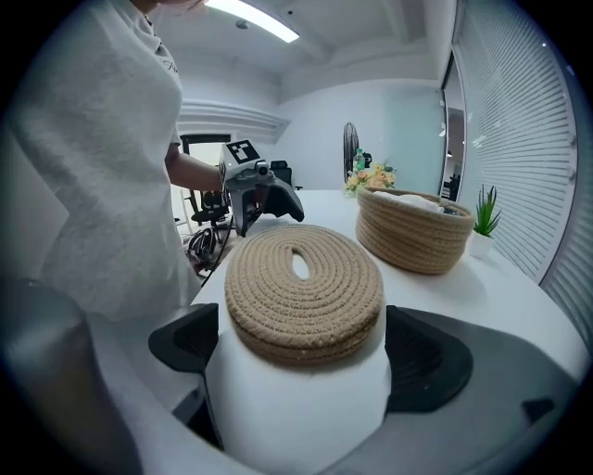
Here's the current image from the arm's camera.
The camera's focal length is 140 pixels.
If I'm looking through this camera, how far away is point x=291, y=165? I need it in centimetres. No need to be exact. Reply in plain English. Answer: Along the camera's viewing axis, point x=291, y=165 is 286 centimetres out.
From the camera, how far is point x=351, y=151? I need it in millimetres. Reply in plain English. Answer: Point x=351, y=151 has a depth from the camera of 1185 millimetres.
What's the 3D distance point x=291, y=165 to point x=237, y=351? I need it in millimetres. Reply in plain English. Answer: Between point x=291, y=165 and point x=237, y=351, the distance is 3251 millimetres.
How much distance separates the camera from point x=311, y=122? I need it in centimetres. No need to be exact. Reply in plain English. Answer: Measured from the camera, point x=311, y=122 is 219 centimetres away.
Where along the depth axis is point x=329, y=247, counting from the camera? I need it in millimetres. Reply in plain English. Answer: Seen from the camera, point x=329, y=247 lies at a depth of 179 millimetres.
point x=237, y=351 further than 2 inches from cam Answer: Yep.
